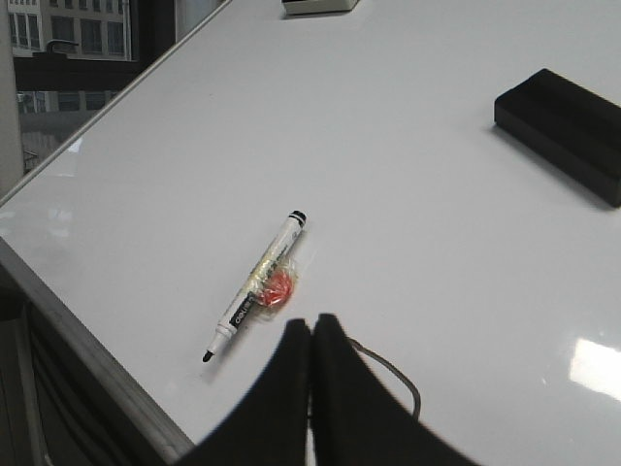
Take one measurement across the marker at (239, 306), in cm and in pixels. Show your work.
True size ≈ 13.8 cm
Edges: (204, 362), (301, 212)
Apparent size = √((301 - 204)² + (362 - 212)²) = 179 px
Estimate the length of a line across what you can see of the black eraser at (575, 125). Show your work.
True size ≈ 5.8 cm
Edges: (551, 161), (597, 95)
Apparent size = √((597 - 551)² + (161 - 95)²) = 80 px
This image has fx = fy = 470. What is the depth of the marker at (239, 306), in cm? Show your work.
Depth = focal length × true size / apparent size = 470 × 13.8 / 179 = 36.2 cm
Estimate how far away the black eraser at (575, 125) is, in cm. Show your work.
Depth = focal length × true size / apparent size = 470 × 5.8 / 80 = 34.1 cm
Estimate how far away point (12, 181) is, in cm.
71.7
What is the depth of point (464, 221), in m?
0.356
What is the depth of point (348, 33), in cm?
59.1
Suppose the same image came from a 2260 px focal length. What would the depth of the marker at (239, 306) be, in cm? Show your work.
Depth = focal length × true size / apparent size = 2260 × 13.8 / 179 = 174.2 cm
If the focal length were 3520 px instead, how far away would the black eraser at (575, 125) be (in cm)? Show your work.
Depth = focal length × true size / apparent size = 3520 × 5.8 / 80 = 255.2 cm
